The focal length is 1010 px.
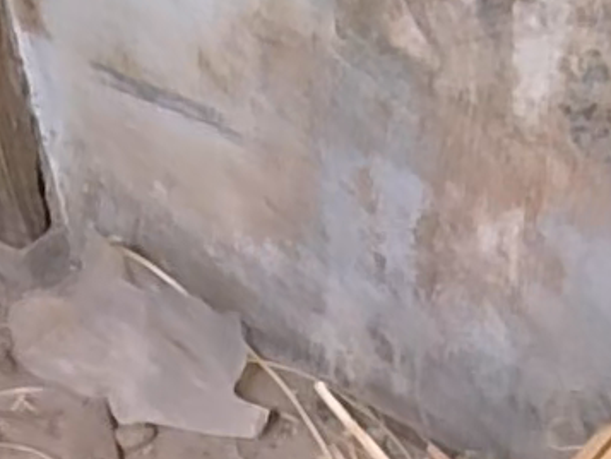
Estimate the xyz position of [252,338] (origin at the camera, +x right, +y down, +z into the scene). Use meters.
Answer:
(-0.058, 0.119, 1.099)

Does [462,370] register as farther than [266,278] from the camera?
No

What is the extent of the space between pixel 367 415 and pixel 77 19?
493 mm

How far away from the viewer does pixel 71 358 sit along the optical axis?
1066mm

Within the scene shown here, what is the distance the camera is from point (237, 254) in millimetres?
1050

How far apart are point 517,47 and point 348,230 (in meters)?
0.268

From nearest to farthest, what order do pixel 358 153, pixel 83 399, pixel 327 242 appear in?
pixel 358 153, pixel 327 242, pixel 83 399

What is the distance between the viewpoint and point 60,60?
1.040 meters

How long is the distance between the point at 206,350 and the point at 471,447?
0.937 feet

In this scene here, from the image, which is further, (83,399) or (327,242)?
(83,399)

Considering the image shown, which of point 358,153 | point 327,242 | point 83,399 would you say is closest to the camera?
point 358,153

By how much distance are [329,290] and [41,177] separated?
1.291ft

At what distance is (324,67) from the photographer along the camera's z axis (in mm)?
834

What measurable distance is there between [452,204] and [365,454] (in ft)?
0.997

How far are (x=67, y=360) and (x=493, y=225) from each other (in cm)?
49.7

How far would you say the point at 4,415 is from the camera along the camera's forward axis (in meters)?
1.052

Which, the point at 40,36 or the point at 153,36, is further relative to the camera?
the point at 40,36

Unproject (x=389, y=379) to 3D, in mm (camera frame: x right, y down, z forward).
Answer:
(84, 150, 1010)

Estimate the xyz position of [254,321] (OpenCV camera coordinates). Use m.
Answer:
(-0.056, 0.100, 1.098)

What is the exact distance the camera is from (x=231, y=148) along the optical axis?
3.139 ft

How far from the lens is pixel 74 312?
1.105m

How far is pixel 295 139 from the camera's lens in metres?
0.897

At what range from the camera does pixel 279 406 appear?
106.6cm
